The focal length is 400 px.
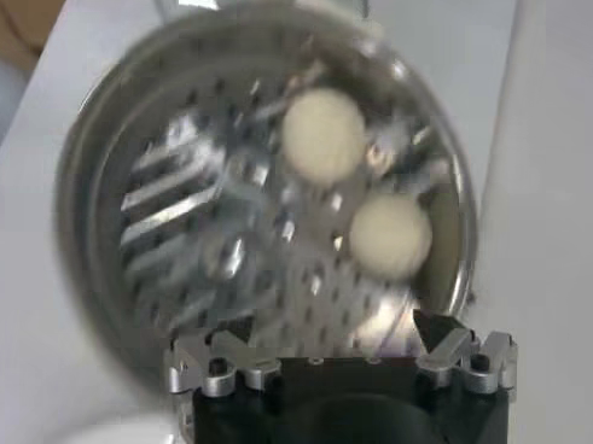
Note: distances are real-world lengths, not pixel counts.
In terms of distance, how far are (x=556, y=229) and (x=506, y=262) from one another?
8.0 centimetres

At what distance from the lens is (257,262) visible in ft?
1.097

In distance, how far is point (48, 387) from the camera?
407 mm

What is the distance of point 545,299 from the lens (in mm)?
505

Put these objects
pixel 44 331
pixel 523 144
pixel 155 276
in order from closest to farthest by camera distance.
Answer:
1. pixel 155 276
2. pixel 44 331
3. pixel 523 144

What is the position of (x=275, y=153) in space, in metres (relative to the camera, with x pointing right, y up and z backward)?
(-0.017, 0.059, -0.349)

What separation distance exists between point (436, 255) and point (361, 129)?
12.2 centimetres

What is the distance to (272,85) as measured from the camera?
35.7cm

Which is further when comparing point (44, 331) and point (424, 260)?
point (44, 331)

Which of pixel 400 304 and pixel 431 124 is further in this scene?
pixel 400 304

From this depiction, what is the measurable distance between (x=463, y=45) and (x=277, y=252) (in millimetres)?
489

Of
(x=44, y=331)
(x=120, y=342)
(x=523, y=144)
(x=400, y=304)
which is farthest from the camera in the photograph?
(x=523, y=144)

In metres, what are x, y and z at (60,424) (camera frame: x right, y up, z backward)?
(-0.237, -0.204, -0.406)

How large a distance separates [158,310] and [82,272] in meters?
0.077

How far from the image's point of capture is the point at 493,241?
1.811 ft

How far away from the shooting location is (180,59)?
0.307 metres

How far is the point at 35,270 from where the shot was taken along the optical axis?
16.50 inches

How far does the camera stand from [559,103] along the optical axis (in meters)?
0.565

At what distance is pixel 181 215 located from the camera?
32.1 cm

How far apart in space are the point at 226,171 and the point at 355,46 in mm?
145

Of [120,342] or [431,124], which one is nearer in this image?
[120,342]

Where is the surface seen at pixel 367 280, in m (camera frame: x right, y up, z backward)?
(0.065, -0.053, -0.357)

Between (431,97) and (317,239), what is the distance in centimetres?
15.2
